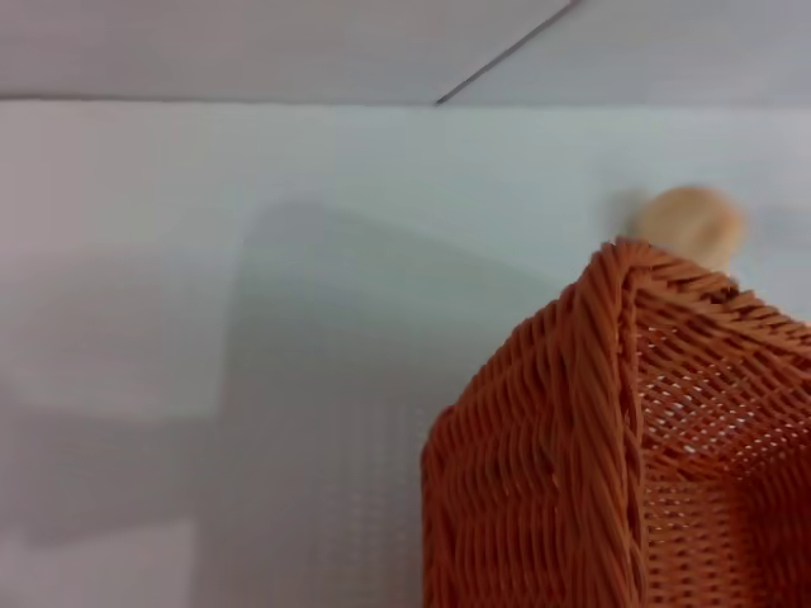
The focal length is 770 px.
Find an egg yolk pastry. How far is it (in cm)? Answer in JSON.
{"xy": [691, 221], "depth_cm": 42.3}
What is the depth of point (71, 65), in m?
0.270
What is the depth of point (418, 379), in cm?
34.3
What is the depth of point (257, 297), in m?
0.309
